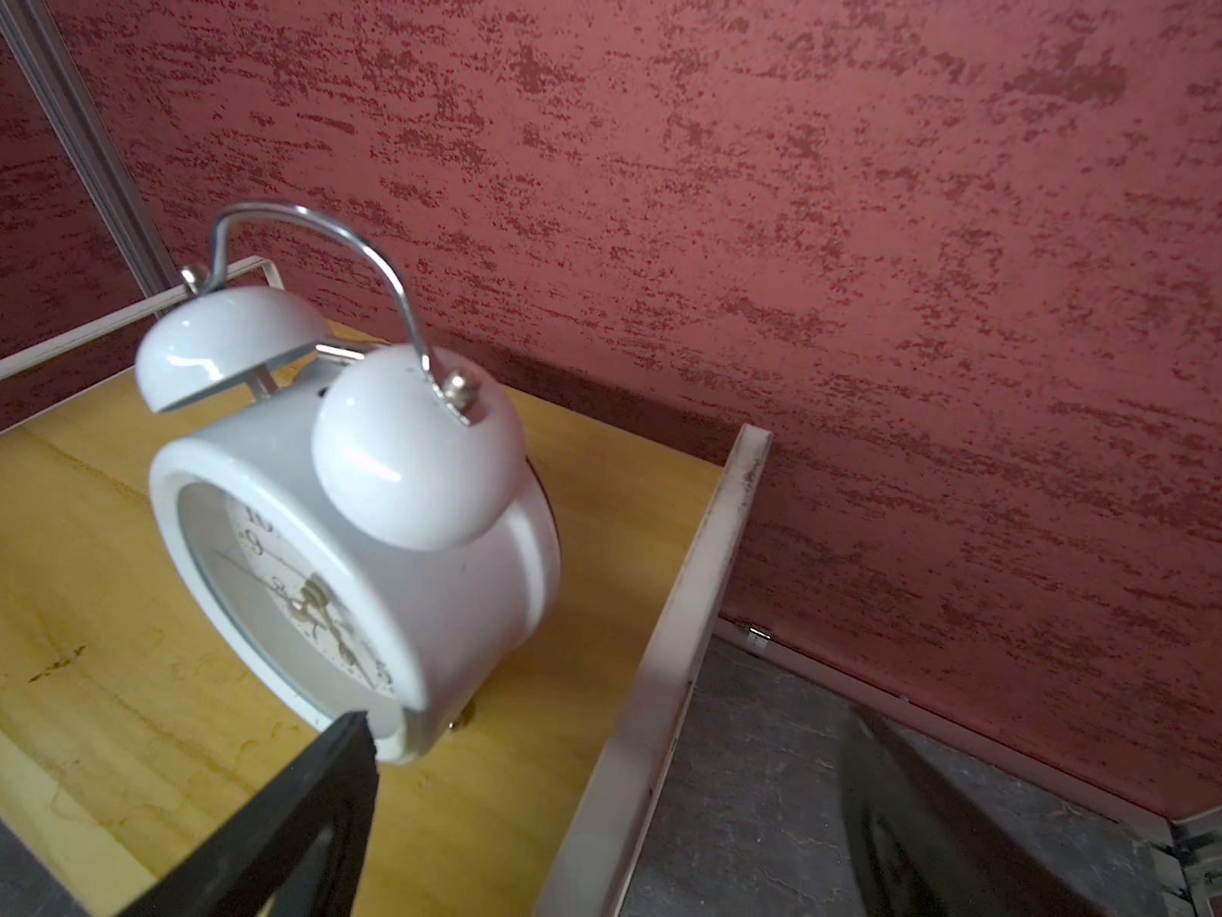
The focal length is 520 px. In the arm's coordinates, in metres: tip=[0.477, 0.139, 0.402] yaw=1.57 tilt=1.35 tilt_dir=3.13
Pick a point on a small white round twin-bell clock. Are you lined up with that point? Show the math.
Small white round twin-bell clock: pixel (356, 517)
Spot straight below the gripper: (596, 799)
Error right in the picture ≈ -0.043 m
Error up in the picture ≈ 0.017 m
Picture right, in the arm's axes = (cos(yaw), sin(yaw)) = (cos(1.57), sin(1.57)) = (0.001, 1.000)
Picture up, in the arm's axes = (-sin(yaw), cos(yaw)) = (-1.000, 0.001)
Move = error right * picture right + error up * picture up = -0.043 * (0.001, 1.000) + 0.017 * (-1.000, 0.001) = (-0.017, -0.043) m
Target = tip + move = (0.477, 0.139) + (-0.017, -0.043) = (0.460, 0.096) m
Distance to move = sqrt((-0.017)^2 + (-0.043)^2) = 0.046 m
Lined up (within 0.02 m)? 0.046 >= 0.02, so no
